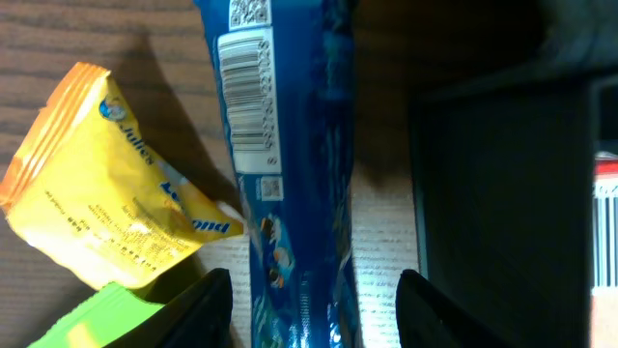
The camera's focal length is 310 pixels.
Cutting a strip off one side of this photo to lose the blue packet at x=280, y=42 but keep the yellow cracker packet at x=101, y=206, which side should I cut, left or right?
right
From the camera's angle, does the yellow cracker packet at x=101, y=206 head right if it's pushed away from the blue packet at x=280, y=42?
no
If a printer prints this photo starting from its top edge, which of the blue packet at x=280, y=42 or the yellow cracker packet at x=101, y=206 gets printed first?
the blue packet
